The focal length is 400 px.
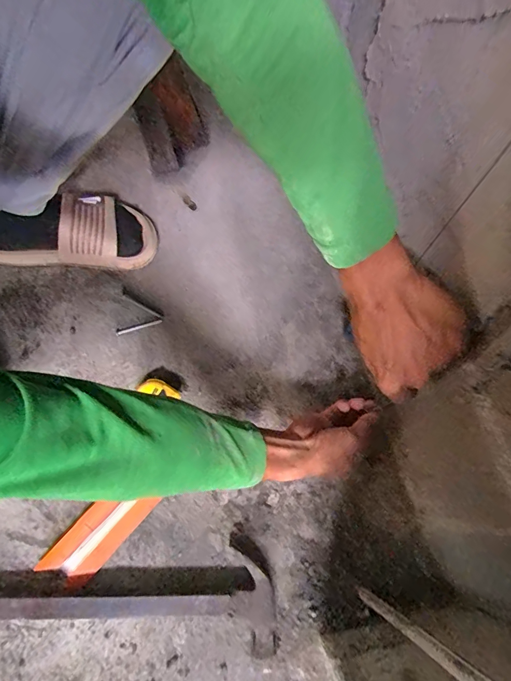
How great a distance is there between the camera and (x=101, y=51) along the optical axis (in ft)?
1.22

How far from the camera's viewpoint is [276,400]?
1.889 feet

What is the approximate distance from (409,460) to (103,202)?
0.58 metres

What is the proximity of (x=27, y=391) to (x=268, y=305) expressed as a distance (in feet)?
1.34

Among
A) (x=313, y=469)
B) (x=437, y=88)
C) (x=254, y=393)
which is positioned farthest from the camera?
(x=254, y=393)

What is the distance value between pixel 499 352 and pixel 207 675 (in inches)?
18.72

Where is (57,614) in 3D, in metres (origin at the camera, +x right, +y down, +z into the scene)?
(-0.224, 0.311, 0.458)

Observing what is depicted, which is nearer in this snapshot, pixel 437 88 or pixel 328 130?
pixel 328 130

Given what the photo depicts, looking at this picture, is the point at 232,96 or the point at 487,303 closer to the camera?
the point at 232,96

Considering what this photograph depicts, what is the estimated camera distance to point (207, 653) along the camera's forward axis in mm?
474

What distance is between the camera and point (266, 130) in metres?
0.26

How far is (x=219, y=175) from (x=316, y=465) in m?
0.52

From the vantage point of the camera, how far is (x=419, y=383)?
33.4 cm

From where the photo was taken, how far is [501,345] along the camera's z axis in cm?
32.1

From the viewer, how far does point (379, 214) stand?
0.900ft

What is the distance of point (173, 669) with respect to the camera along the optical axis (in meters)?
0.47

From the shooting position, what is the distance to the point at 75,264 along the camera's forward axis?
24.81 inches

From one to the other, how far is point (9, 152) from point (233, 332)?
1.144 ft

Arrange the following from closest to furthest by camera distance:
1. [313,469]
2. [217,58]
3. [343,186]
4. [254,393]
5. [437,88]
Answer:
[217,58] → [343,186] → [437,88] → [313,469] → [254,393]

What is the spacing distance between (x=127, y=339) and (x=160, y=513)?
24.9 cm

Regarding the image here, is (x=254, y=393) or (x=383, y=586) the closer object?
(x=383, y=586)

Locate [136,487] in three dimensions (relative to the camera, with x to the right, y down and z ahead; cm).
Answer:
(-9.9, 12.3, 33.6)

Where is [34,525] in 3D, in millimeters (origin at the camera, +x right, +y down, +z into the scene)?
(-283, 237, 518)
